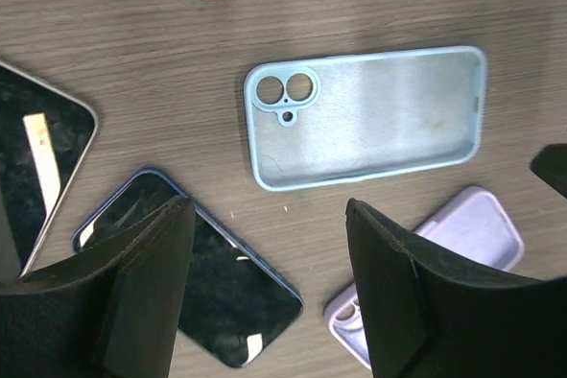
In the picture, would the phone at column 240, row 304 be moved right or left to get to the light blue case at column 380, row 114?
=> Right.
Against the phone, is the light blue case at column 380, row 114 down or up in the picture?
=> Up.
Would a 130 mm advance along the gripper axis leave the fingertips short of the level of the light blue case at column 380, row 114?
=> No.
